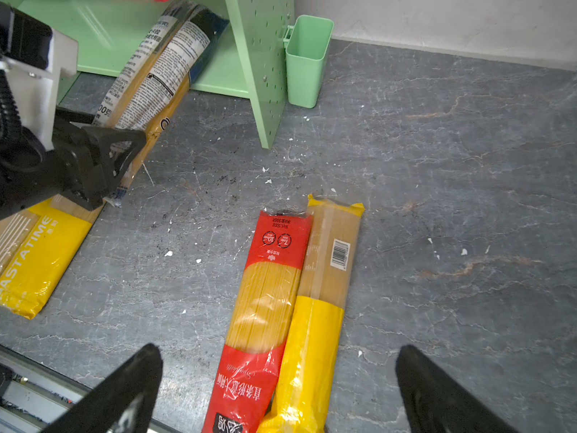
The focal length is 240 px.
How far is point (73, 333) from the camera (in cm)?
36.1
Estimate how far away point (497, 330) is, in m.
0.32
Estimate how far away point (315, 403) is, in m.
0.28
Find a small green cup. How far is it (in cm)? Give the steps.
Location: (307, 60)
Opposite edges: (285, 56), (324, 64)
Apparent span = √((324 − 285)² + (64 − 56)²) = 40 px
Actual span ≈ 6.2 cm
Distance = focal length × actual span / apparent span = 240 × 6.2 / 40 = 37.2 cm
